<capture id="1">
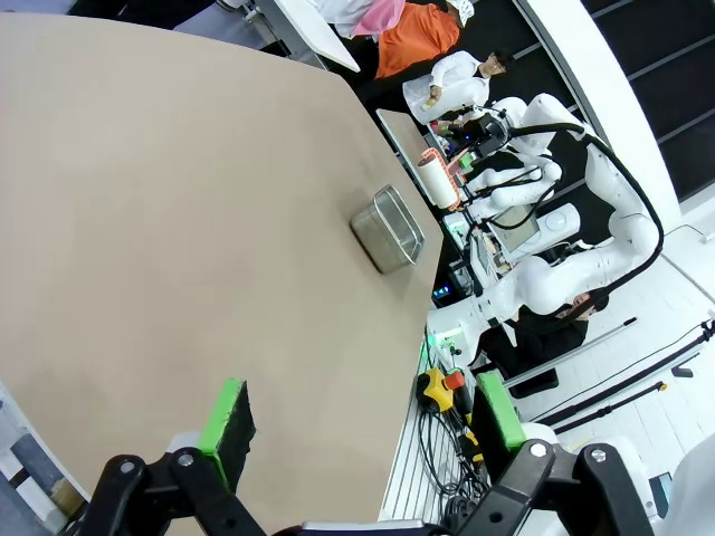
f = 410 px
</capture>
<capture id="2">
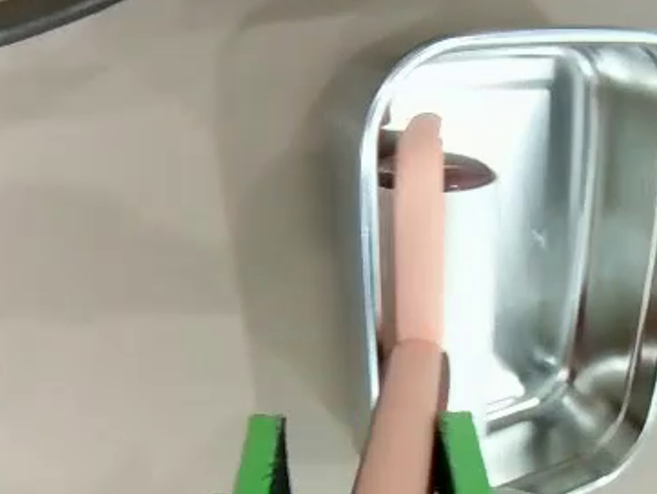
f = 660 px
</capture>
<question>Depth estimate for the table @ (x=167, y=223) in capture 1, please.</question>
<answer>1.0 feet</answer>
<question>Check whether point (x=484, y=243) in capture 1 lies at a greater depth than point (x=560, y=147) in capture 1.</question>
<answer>no</answer>
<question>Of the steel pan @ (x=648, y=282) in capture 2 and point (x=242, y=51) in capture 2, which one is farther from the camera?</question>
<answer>the steel pan @ (x=648, y=282) in capture 2</answer>
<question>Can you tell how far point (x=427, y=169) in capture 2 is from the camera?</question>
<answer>0.6 feet</answer>
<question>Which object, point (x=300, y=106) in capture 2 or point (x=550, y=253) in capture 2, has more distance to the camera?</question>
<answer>point (x=550, y=253) in capture 2</answer>
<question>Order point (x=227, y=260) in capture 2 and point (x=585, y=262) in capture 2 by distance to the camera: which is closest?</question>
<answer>point (x=227, y=260) in capture 2</answer>
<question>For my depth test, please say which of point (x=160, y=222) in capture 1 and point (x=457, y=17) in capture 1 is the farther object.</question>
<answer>point (x=457, y=17) in capture 1</answer>
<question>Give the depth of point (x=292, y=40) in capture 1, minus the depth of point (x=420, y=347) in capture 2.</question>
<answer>3.2 feet</answer>
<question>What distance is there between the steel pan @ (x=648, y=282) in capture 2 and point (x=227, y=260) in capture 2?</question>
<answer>0.5 feet</answer>
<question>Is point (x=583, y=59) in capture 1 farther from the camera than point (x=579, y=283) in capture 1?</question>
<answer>yes</answer>
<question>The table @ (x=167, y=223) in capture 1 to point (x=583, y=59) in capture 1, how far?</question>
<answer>15.4 feet</answer>
